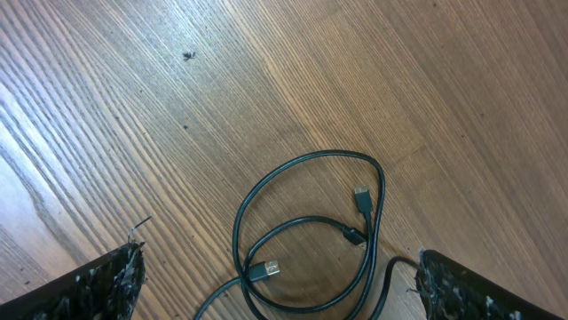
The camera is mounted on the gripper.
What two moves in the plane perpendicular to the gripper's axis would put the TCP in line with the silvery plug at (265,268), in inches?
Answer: Left: 0.7 in, down: 6.0 in.
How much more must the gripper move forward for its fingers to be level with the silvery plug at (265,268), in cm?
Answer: ~14.1 cm.
